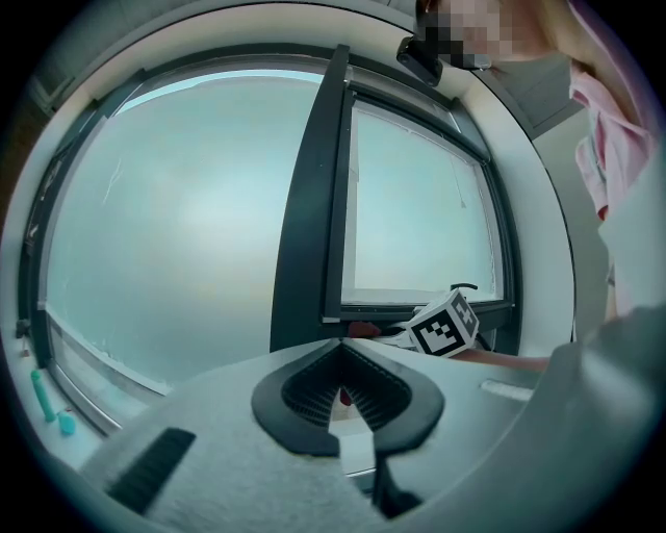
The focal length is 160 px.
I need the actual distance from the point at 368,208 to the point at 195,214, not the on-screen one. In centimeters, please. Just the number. 47.9
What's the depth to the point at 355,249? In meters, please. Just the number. 0.406
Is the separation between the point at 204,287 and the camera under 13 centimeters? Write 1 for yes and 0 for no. 0
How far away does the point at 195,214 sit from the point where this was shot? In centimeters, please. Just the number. 32.1
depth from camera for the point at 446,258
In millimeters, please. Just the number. 481
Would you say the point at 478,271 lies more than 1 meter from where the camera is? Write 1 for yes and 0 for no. 0
